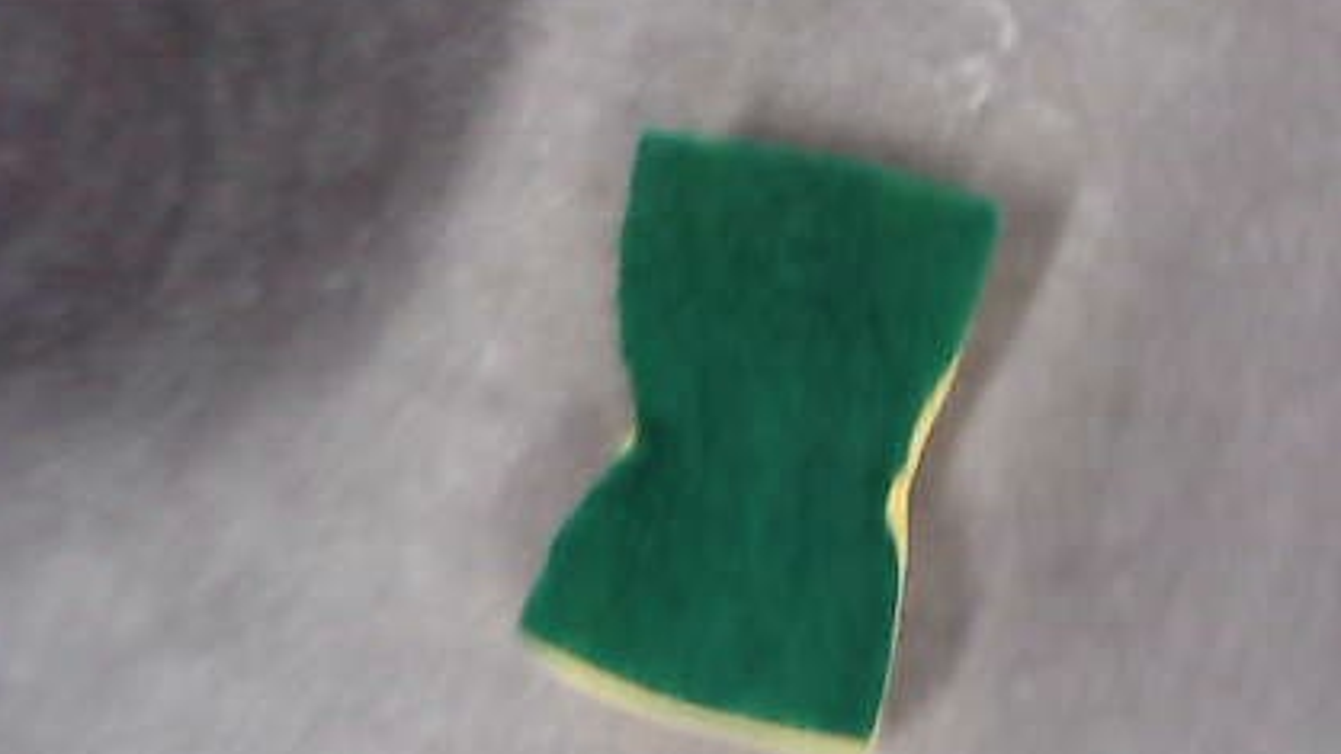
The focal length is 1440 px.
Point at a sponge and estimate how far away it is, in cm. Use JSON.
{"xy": [717, 588], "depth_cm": 24.7}
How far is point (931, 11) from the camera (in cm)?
28.9
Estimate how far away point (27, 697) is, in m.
0.31
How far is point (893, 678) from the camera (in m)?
0.28
